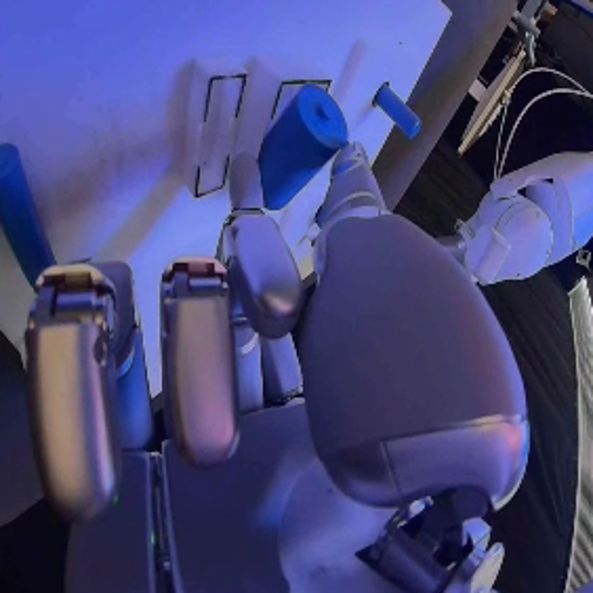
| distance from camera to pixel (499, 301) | 144.9 cm. |
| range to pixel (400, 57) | 19.9 cm. |
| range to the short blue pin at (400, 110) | 19.7 cm. |
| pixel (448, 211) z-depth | 166.5 cm. |
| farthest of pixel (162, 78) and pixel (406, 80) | Pixel (406, 80). |
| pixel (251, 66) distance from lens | 11.3 cm. |
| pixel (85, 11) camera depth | 5.3 cm. |
